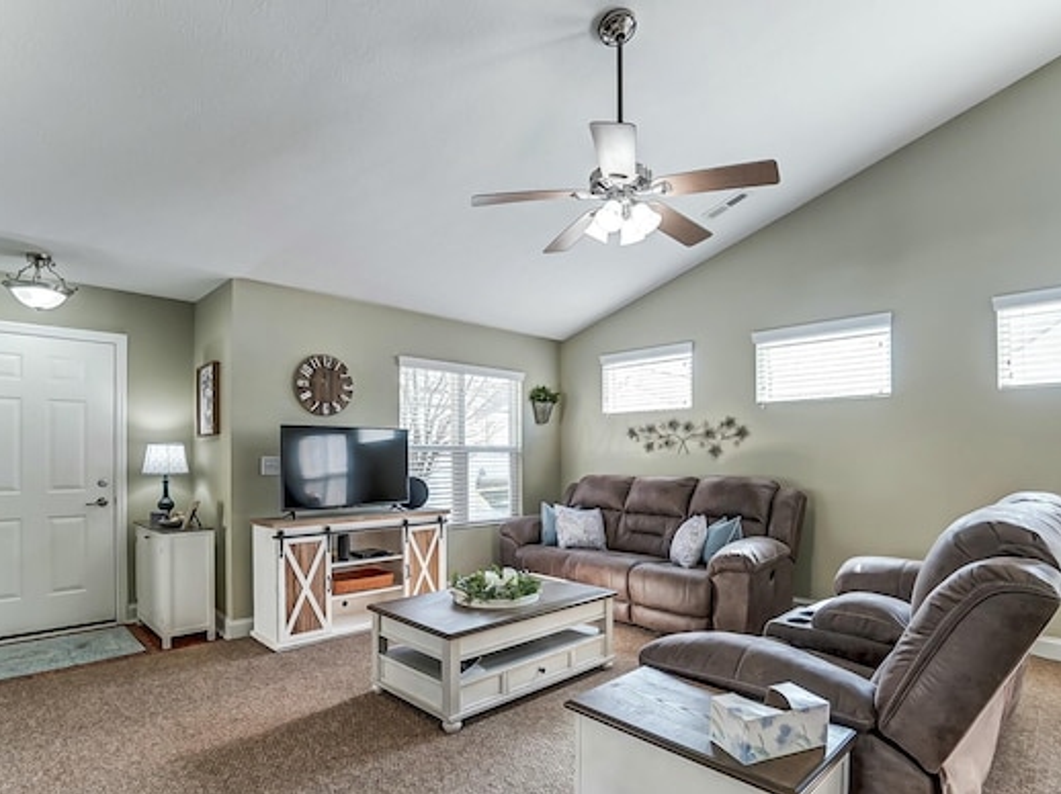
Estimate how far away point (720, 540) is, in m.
4.332
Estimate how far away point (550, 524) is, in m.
5.188
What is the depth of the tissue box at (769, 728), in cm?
142.0
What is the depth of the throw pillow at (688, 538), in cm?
438.3
